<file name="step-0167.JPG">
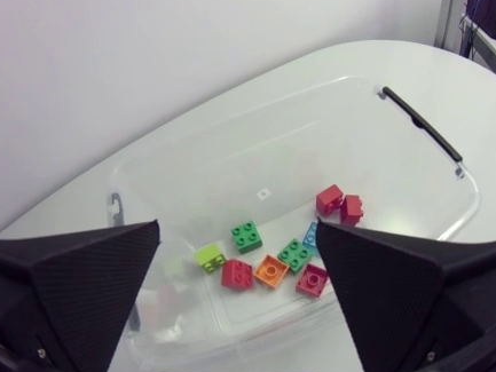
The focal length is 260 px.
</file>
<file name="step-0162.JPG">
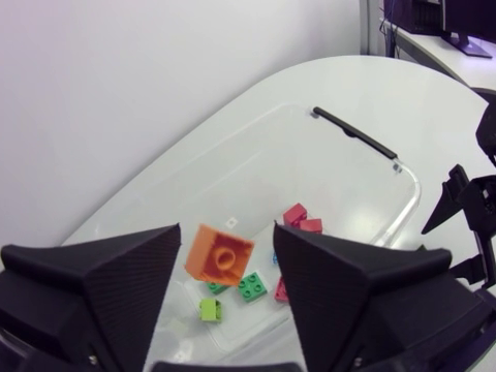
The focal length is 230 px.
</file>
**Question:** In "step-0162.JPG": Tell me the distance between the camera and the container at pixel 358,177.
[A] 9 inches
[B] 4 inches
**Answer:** [A]

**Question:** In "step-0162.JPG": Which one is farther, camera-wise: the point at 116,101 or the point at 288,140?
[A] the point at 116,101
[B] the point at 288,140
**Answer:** [A]

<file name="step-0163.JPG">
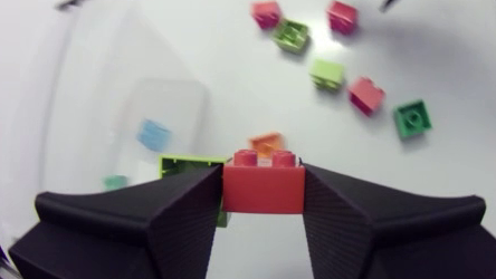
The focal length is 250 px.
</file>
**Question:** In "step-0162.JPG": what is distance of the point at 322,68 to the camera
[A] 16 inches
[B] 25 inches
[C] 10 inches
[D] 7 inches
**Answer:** [B]

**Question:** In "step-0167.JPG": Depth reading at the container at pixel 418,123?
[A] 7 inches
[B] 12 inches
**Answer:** [A]

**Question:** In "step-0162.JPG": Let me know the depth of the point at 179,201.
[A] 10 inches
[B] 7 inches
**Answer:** [A]

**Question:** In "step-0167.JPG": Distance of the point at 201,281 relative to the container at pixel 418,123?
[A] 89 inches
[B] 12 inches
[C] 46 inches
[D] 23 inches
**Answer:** [B]

